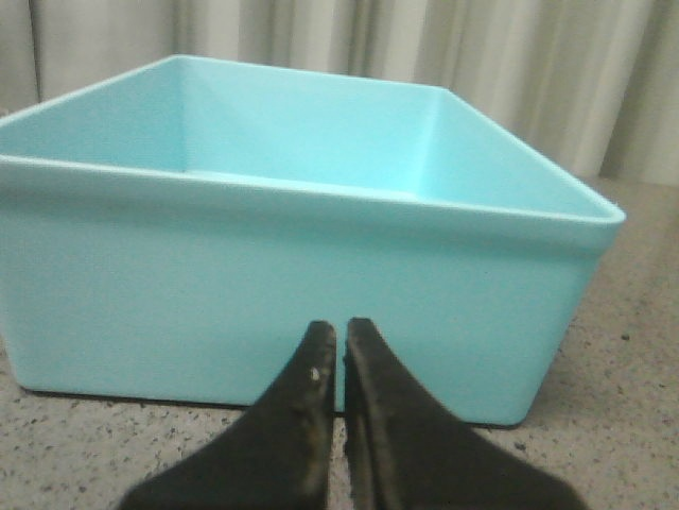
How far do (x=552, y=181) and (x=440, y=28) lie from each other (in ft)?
1.454

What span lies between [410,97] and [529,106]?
0.273m

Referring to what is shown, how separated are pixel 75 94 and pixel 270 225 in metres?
0.150

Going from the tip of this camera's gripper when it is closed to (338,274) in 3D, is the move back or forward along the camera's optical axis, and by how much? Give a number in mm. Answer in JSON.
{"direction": "forward", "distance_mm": 74}

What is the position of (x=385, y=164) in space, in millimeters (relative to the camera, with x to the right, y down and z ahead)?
(42, -64, 485)

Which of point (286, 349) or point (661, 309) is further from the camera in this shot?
point (661, 309)

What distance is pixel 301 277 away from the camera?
191mm

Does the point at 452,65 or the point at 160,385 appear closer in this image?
the point at 160,385

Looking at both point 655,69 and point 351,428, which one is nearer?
point 351,428

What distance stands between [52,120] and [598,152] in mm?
626

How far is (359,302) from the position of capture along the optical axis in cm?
19.6

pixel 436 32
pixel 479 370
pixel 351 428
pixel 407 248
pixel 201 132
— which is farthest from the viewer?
pixel 436 32

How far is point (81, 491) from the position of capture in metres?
0.179

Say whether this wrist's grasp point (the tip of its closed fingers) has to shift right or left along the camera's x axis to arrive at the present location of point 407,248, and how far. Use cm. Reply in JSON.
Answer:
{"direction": "right", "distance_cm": 2.5}

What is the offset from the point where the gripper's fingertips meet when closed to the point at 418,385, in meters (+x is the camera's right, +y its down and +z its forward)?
(0.013, -0.009, -0.032)

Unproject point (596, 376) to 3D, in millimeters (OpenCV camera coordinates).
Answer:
(134, 74, 275)

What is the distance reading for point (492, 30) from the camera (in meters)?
0.619

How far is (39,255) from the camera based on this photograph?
0.185 meters

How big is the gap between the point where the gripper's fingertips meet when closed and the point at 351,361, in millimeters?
24

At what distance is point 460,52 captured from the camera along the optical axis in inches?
25.52

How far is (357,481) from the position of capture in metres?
0.090

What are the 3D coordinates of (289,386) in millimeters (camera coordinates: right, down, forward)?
(-8, 23, 81)

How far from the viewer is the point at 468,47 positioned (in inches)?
25.25

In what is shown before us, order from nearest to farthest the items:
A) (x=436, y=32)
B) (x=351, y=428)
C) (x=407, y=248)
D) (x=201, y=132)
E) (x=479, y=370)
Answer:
(x=351, y=428) → (x=407, y=248) → (x=479, y=370) → (x=201, y=132) → (x=436, y=32)

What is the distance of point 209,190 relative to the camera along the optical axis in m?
0.175

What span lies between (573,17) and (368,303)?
22.63 inches

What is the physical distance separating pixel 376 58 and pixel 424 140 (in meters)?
0.222
